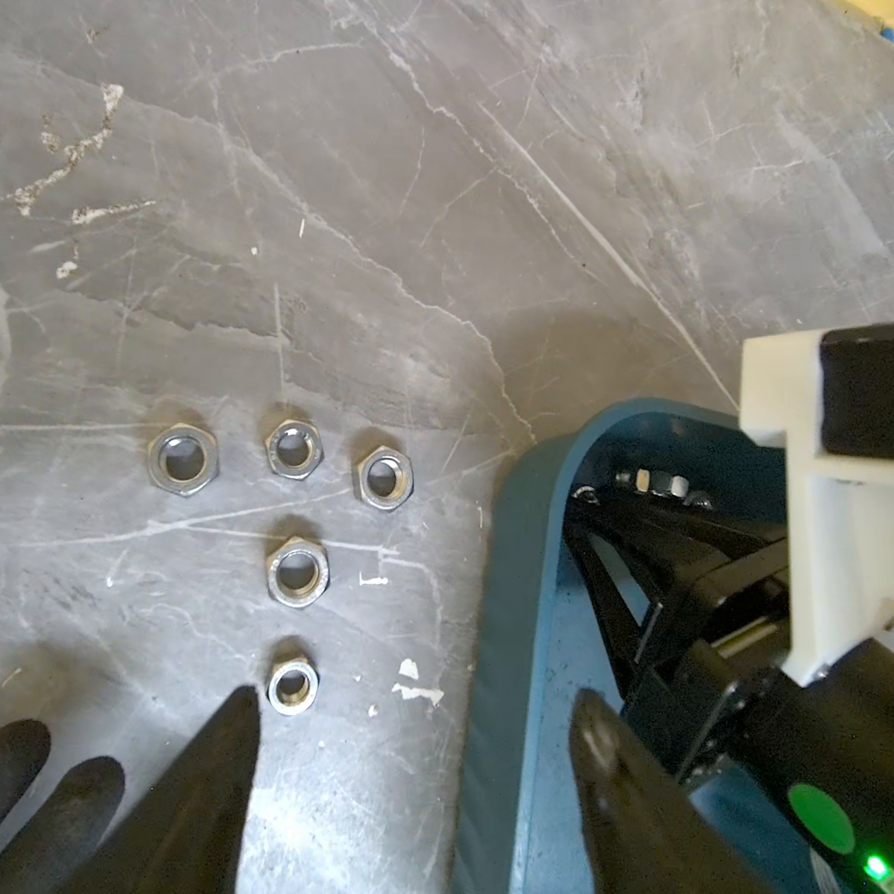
Trimming one side off the image so that the small nut at column 296, row 445 is cut out, which side goes, the right or left? Answer in JSON. Answer: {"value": "left"}
Scanning this photo from bottom to top, which of the hex nut at column 291, row 693 or the small nut at column 296, row 445 do you reach last? Answer in JSON. Answer: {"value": "the small nut"}
Suppose the small nut at column 296, row 445 is slid to the left in the camera's view while the gripper stays still. Relative to the gripper, is the small nut at column 296, row 445 moving toward it or away from it? Answer in JSON. Answer: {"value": "away from it"}
If the camera had to face away from the hex nut at column 291, row 693, which way would it rotate, left or right? Answer in JSON. Answer: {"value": "right"}
